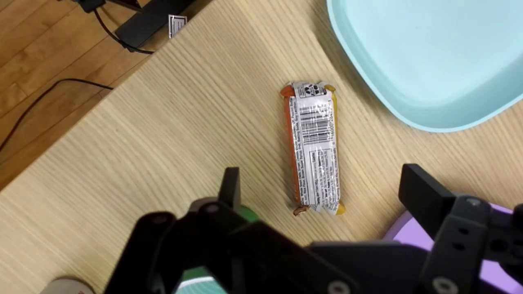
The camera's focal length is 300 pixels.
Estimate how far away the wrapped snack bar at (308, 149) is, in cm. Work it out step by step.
Actual span ~ 3.9 cm
Edge pixels: (290, 151), (336, 146)
Apparent span = sqrt((336 - 290)**2 + (151 - 146)**2) = 46 px
Depth = focal length * actual span / apparent span = 300 * 3.9 / 46 = 25.4 cm
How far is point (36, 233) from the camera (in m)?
0.301
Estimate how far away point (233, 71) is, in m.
0.258
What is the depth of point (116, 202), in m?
0.292
